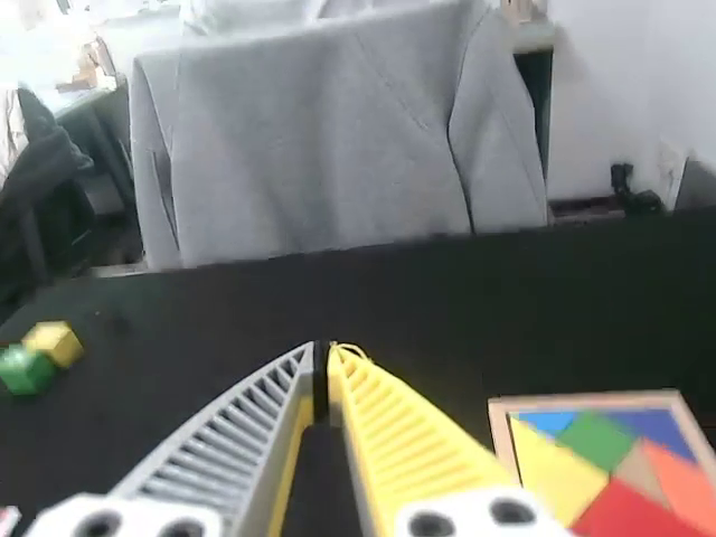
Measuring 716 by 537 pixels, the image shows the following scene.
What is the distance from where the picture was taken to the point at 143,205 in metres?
0.718

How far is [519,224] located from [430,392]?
0.375 metres

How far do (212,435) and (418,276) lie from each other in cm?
45.2

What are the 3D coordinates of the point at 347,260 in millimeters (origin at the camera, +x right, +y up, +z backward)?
(2, 2, -586)

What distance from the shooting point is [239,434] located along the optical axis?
90mm

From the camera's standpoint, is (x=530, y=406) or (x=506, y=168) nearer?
(x=530, y=406)

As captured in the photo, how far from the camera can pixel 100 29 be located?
168.4 centimetres

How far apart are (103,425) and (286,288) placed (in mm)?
218

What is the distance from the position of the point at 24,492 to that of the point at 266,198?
43.9 cm

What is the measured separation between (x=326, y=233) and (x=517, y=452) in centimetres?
45.4

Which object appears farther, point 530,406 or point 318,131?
point 318,131

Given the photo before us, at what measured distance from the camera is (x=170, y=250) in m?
0.748

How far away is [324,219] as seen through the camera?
0.724 m

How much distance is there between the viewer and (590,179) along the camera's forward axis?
1821 millimetres

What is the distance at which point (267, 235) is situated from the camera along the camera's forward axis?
727mm

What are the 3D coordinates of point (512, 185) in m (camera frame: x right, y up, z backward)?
(0.220, 0.102, -0.673)

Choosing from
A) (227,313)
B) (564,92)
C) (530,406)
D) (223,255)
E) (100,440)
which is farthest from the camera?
(564,92)

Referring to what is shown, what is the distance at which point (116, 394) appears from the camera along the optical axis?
464 millimetres

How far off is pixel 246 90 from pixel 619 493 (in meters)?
0.577

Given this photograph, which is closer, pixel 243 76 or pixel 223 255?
pixel 243 76

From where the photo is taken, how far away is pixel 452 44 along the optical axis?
2.028ft

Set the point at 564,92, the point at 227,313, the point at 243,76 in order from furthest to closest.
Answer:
1. the point at 564,92
2. the point at 243,76
3. the point at 227,313

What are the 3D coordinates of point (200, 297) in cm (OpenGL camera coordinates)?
(-16.4, -3.9, -57.6)
